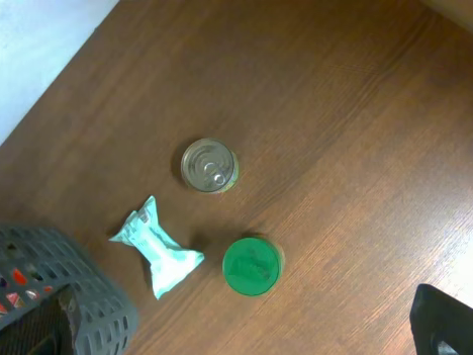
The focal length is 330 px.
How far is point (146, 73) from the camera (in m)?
0.515
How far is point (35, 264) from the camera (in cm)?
36.8
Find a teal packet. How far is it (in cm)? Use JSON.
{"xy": [174, 261], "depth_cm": 43.4}
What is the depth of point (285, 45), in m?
0.480
